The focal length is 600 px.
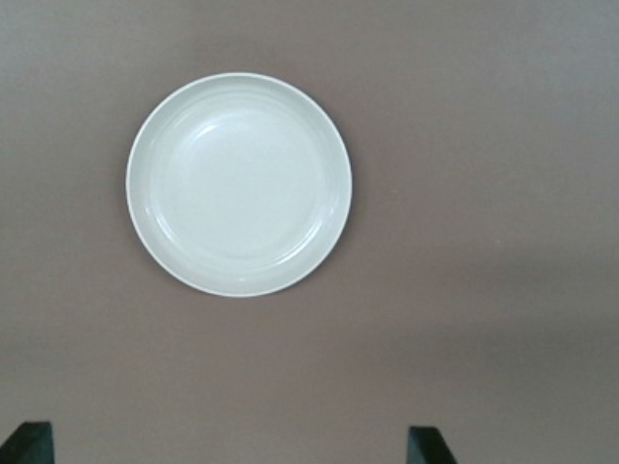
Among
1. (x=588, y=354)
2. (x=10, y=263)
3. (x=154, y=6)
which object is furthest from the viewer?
(x=588, y=354)

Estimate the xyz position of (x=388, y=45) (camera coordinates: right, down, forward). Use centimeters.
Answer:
(6.9, -16.5, 53.1)

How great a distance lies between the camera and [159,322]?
56.8 centimetres

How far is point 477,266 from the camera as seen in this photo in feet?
1.877

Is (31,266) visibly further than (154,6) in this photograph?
Yes

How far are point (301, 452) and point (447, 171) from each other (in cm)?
30.8

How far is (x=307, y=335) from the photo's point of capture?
1.892 ft

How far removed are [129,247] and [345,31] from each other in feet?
0.909

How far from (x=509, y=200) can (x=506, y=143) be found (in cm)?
5.3

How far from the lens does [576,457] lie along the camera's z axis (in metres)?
0.615

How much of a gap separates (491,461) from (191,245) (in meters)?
0.367

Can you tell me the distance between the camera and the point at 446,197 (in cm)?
55.9

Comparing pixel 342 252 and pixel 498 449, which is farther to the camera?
pixel 498 449

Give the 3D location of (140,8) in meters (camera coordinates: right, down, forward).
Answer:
(-0.148, -0.196, 0.514)

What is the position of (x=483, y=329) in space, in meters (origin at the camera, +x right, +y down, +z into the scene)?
(0.165, 0.093, 0.584)

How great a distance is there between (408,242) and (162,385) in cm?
27.4

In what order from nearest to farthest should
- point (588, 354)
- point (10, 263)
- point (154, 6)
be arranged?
point (154, 6), point (10, 263), point (588, 354)

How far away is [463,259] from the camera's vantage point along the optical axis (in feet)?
1.871

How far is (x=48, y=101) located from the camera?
0.524 metres

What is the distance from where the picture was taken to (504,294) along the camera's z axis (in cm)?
57.9

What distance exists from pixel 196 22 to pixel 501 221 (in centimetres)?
33.0

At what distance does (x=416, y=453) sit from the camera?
139mm
